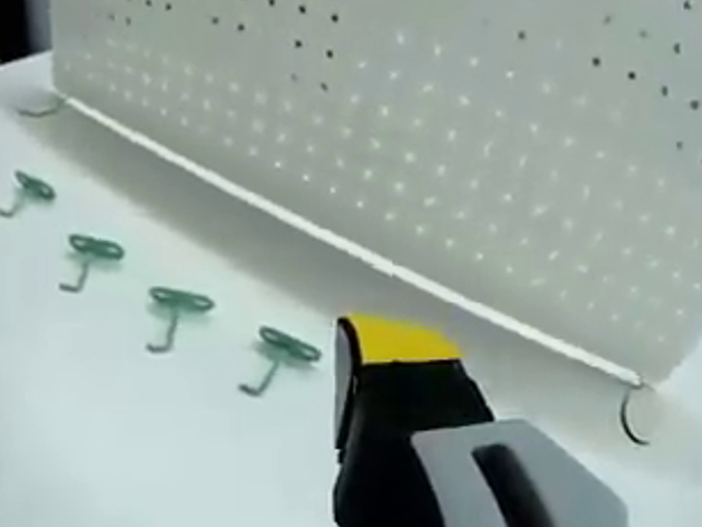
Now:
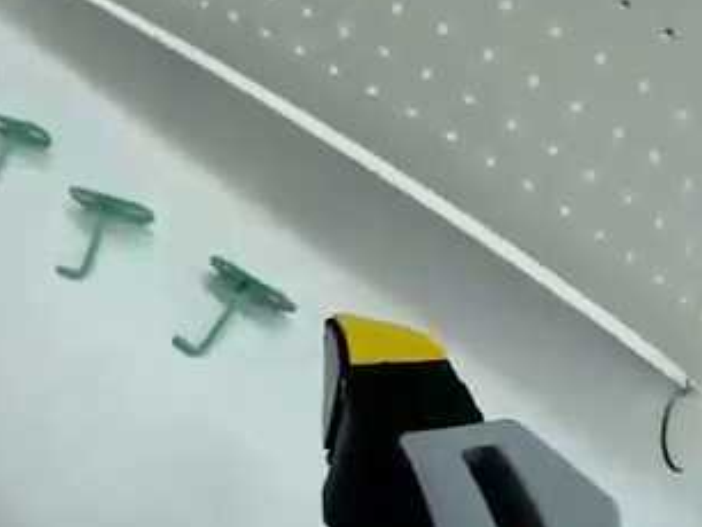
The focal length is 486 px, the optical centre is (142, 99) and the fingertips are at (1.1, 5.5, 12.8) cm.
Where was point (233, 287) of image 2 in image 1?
[277, 348]
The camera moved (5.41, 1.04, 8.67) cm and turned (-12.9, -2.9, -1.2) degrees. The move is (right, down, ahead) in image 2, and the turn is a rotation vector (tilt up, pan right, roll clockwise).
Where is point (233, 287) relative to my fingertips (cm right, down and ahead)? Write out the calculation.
Same point in image 1: (277, 348)
Lens distortion: too large to triangulate
Depth ≈ 20.7 cm
Right of the camera ≈ 4.1 cm
Down from the camera ≈ 8.6 cm
From the fingertips = (right, down, depth) − fingertips = (4.1, 8.6, 20.7) − (1.1, 5.5, 12.8) = (3.0, 3.1, 7.9) cm
If I closed now, would that point be between the fingertips? no
